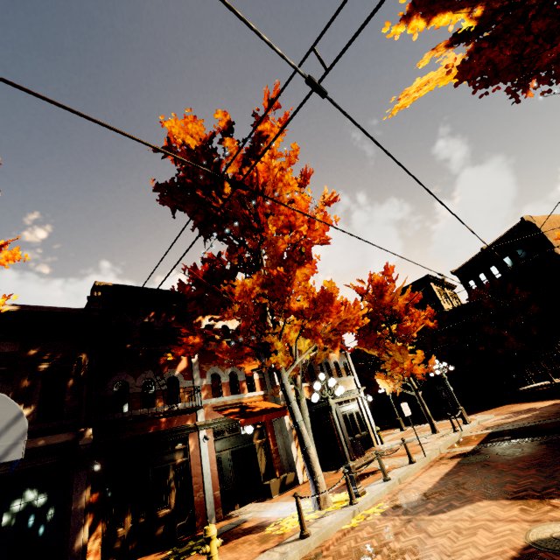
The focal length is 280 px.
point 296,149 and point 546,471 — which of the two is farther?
point 296,149

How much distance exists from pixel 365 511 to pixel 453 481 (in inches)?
106

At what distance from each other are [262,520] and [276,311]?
21.7 ft

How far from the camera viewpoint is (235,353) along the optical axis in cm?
1154

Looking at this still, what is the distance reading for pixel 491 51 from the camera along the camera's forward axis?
227 inches

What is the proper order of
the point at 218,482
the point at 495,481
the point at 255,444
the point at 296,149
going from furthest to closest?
1. the point at 296,149
2. the point at 255,444
3. the point at 218,482
4. the point at 495,481

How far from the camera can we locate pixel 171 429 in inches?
424

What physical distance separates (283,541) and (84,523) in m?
5.36

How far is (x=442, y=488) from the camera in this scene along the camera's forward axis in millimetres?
7641

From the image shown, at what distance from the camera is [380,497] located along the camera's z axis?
8242mm

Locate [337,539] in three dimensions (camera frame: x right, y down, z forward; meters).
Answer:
(1.31, 5.91, 6.38)

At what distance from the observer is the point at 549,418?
12164 mm

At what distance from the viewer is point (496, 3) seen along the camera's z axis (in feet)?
17.9

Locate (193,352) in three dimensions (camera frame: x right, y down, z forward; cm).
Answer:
(-267, 224, 867)

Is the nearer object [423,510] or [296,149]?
[423,510]

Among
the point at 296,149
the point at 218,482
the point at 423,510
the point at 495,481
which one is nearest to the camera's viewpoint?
the point at 423,510

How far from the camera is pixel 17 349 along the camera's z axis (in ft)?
27.6

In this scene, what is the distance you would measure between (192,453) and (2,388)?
6558 millimetres

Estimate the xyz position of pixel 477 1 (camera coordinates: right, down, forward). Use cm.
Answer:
(385, -544, 546)

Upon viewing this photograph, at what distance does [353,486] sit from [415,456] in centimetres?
467

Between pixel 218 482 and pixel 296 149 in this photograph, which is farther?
pixel 296 149

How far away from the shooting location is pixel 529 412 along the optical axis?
14867mm

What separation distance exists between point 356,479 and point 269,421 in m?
6.11
